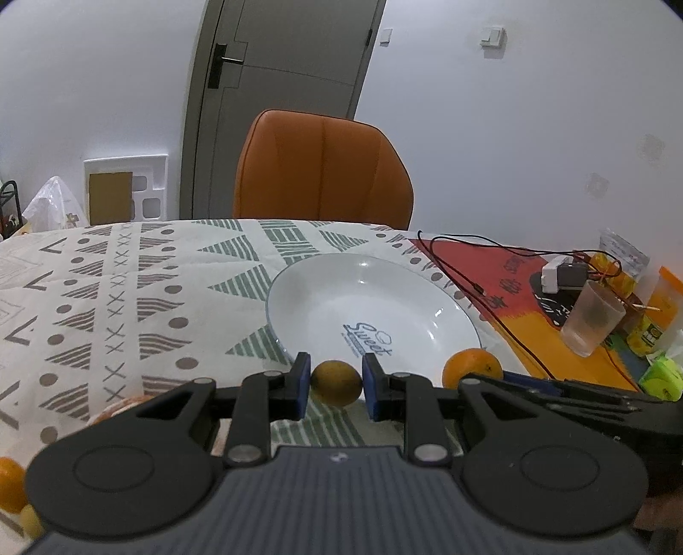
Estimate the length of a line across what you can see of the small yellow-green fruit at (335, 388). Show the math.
Real span ≈ 2.0 cm
Edge pixels: (332, 406), (340, 361)
Span in the image = √((340 - 332)² + (406 - 361)²) = 46 px
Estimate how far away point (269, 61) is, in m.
1.230
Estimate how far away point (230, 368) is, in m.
0.237
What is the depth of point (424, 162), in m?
1.171
